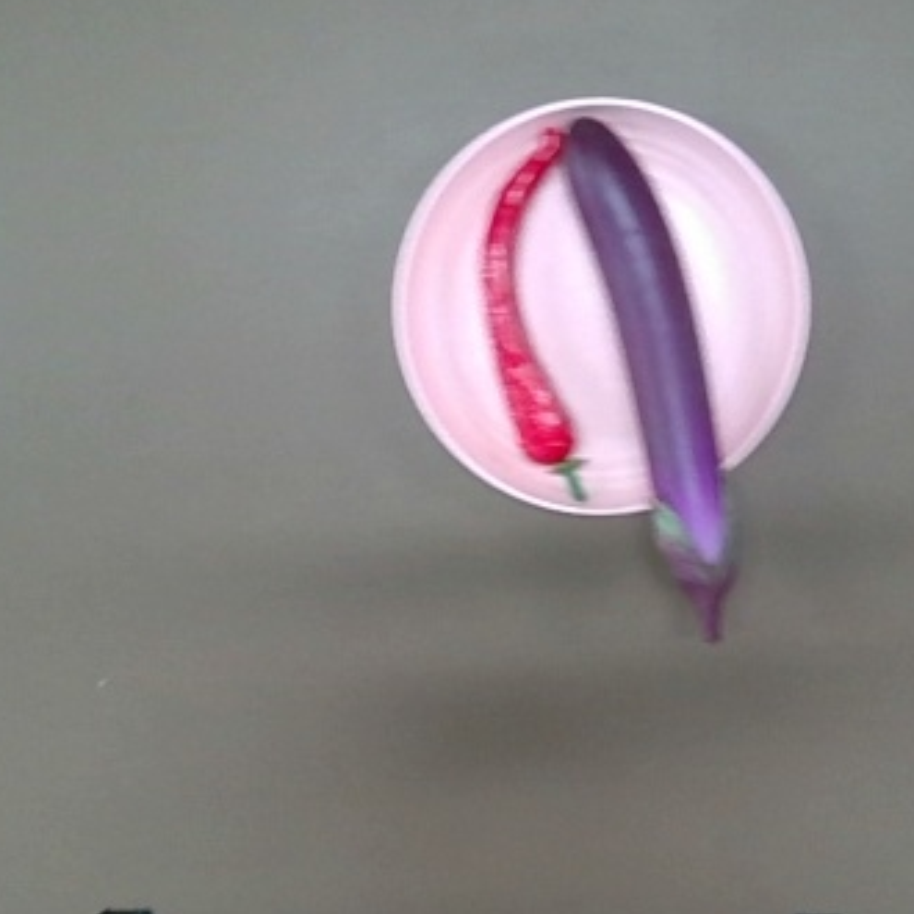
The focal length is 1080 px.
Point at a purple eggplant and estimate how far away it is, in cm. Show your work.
Pixel: (613, 195)
Edges: (600, 121), (721, 617)
Apparent span = sqrt((721 - 600)^2 + (617 - 121)^2) = 511 px
True span: about 23.5 cm
Depth = focal length * true span / apparent span = 1080 * 23.5 / 511 = 49.7 cm
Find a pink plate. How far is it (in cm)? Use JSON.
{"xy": [732, 222], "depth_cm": 51.8}
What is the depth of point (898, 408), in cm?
54.2
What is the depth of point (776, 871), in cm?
59.0
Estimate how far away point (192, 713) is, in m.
0.588
